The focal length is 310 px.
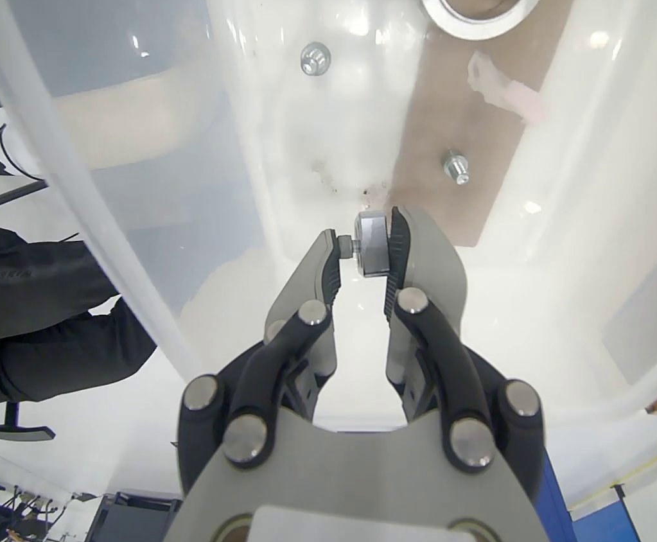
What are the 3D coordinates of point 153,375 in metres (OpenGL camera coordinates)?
(-0.991, -0.593, -1.884)

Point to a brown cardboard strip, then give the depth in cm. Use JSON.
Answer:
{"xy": [447, 99], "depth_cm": 13.0}

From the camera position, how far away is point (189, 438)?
0.07 metres

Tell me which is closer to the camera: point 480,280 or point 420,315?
point 420,315

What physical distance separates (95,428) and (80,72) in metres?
3.18

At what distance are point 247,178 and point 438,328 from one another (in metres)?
0.13

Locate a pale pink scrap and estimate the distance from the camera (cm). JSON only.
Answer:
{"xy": [502, 89], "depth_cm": 12.5}

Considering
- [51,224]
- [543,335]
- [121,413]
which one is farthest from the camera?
[121,413]

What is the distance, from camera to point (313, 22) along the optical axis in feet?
0.37

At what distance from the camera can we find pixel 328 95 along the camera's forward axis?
0.13 metres

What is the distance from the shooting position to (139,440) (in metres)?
2.57

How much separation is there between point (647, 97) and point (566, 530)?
99.5cm

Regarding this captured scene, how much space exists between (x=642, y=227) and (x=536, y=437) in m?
0.20

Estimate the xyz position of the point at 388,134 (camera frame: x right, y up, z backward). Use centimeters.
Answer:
(3.1, 6.8, -14.5)

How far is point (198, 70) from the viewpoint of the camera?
11.5 cm

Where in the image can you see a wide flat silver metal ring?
(480, 27)

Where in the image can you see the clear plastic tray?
(582, 176)

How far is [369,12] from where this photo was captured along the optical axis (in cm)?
10.9

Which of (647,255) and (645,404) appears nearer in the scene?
(645,404)

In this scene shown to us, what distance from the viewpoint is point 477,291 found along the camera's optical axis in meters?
0.22

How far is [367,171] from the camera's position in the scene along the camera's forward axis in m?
0.16

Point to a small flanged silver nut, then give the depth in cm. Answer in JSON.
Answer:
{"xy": [314, 59], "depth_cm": 12.0}
